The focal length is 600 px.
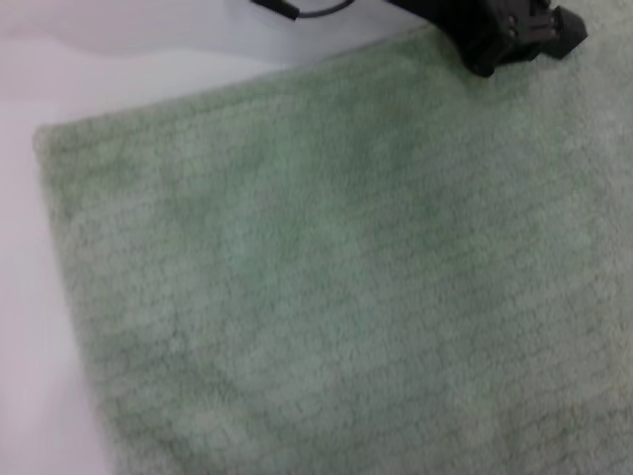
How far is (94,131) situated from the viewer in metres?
0.29

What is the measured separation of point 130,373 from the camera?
0.854ft

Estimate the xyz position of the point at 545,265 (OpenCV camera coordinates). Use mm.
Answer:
(105, 13, 285)

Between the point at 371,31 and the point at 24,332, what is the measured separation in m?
0.23

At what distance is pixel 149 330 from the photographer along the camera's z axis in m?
0.27

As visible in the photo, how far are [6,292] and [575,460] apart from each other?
261 mm

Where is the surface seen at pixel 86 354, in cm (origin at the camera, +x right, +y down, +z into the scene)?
(-10.3, 5.1, 26.4)

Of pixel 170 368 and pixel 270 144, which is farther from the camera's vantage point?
pixel 270 144

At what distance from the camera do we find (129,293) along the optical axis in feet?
0.90

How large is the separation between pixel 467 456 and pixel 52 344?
0.611 feet

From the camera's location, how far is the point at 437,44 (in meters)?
0.33

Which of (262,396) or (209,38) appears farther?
(209,38)

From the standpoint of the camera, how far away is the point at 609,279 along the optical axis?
286 millimetres

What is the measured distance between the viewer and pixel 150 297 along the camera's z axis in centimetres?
27.2

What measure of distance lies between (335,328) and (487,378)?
71 millimetres

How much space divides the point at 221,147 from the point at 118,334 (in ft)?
0.33

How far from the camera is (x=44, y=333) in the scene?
26.8cm

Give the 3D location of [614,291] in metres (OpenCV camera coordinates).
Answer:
(0.137, 0.025, 0.284)

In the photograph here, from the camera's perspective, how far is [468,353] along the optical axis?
271 millimetres

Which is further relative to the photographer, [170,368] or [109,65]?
[109,65]

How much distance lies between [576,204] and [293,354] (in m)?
0.16
